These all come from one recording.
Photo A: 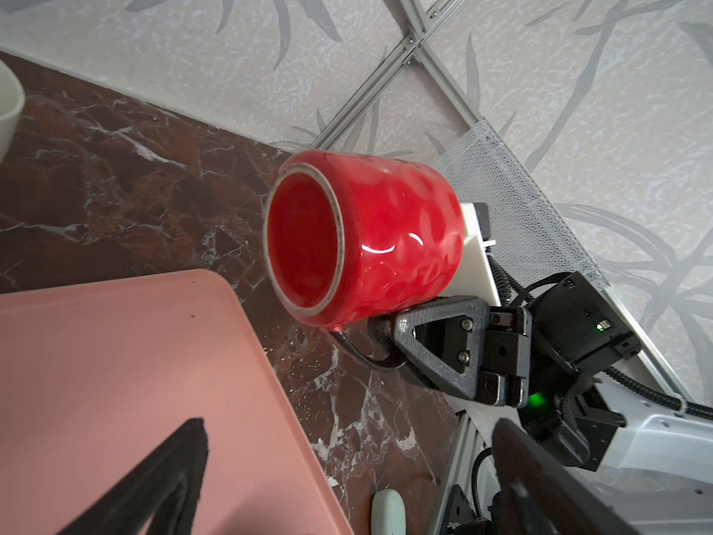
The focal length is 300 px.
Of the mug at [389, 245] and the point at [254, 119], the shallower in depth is the mug at [389, 245].
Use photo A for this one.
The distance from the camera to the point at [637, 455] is 10.5 in.
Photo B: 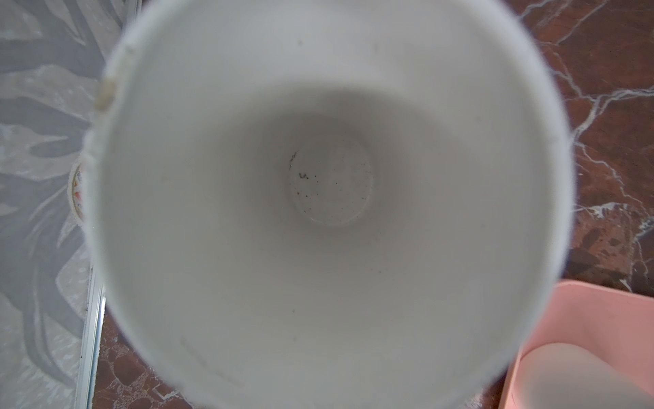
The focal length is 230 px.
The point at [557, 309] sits 8.1 in from the camera.
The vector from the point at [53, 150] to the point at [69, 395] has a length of 12.0 in.
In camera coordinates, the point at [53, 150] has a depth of 10.2 in.
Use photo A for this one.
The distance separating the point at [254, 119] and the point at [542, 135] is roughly 23.4 in.
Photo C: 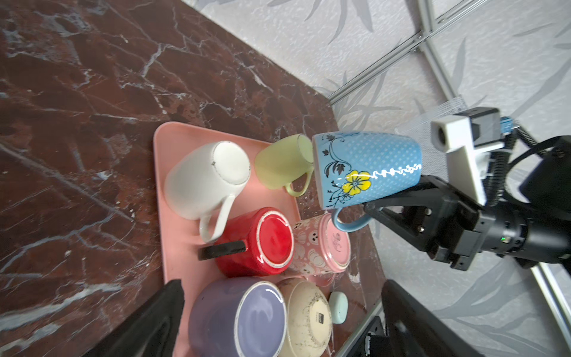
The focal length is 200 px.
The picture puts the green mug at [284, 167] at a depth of 14.4 in.
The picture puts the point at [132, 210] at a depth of 9.3 in.
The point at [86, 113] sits 9.2 in from the camera.
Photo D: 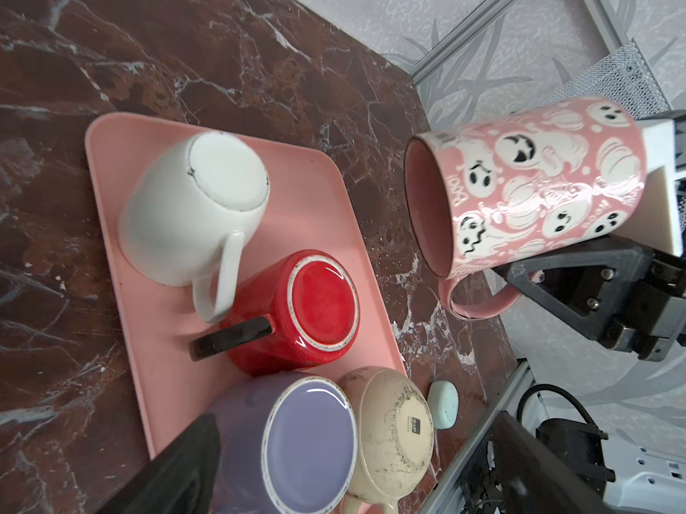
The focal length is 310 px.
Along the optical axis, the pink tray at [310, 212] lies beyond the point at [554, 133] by 8.7 in.
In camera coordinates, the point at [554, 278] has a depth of 9.1 in.
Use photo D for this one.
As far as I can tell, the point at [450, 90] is 30.6 in from the camera.
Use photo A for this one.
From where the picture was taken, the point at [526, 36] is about 23.8 in away.
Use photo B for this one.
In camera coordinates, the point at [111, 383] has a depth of 10.5 in.
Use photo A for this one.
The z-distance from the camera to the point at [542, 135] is 23.9 in.
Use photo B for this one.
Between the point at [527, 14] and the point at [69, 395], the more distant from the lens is the point at [69, 395].
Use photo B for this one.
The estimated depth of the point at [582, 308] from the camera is 8.0 in.
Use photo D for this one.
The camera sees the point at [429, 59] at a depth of 30.6 in.
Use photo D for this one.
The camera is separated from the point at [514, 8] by 26.0 in.
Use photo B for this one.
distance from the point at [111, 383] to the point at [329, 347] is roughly 14.1 in
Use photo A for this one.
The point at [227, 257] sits 16.1 in from the camera.
